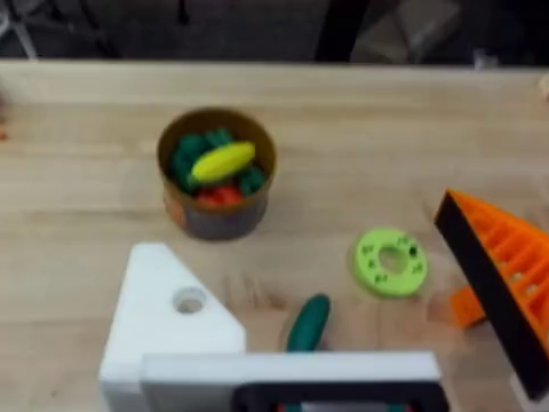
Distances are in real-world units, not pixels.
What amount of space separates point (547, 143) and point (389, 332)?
1.655 feet

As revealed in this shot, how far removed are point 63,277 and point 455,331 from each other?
0.488 metres

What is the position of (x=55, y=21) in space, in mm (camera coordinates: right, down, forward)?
(-922, -778, 1696)

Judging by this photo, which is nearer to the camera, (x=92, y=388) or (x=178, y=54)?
(x=92, y=388)

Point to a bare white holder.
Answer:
[166, 315]

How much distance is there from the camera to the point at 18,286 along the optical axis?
47.9 cm

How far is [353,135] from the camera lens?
2.363 feet

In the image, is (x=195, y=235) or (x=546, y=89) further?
(x=546, y=89)

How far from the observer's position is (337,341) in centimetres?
49.0

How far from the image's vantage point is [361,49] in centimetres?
182.4

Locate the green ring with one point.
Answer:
[390, 262]

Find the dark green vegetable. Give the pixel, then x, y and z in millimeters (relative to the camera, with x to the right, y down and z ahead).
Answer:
(309, 324), at (37, 128, 453)

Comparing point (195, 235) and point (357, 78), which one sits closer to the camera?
point (195, 235)

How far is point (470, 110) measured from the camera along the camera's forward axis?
806 mm

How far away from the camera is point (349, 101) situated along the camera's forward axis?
773mm

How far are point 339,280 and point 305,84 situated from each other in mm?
406

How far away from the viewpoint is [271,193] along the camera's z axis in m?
0.618

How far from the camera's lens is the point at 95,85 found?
2.322ft

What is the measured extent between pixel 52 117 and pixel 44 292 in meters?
0.309

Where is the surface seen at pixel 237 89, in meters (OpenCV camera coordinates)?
(-0.068, -0.210, 0.753)

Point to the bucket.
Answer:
(215, 172)
